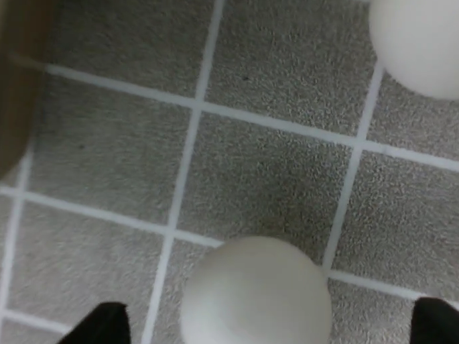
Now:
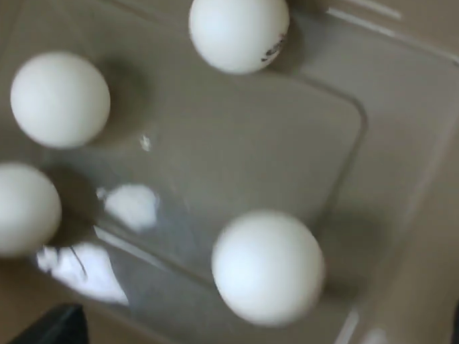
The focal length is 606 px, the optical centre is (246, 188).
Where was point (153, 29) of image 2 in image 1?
out of view
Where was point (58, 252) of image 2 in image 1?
out of view
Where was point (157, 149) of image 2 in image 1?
out of view
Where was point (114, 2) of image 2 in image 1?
out of view
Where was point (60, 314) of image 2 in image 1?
on the gripper
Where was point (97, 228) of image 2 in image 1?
out of view
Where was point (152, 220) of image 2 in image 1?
out of view
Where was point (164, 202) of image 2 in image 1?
out of view
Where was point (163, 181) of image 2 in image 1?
out of view
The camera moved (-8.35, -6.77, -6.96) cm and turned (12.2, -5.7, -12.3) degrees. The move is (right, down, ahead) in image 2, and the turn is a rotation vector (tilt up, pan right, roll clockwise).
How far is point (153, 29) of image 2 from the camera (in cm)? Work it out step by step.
Same point in image 1: out of view, so can't triangulate
Estimated depth ≈ 28.1 cm
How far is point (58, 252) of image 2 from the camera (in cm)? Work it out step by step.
Same point in image 1: out of view, so can't triangulate
Estimated depth ≈ 28.5 cm
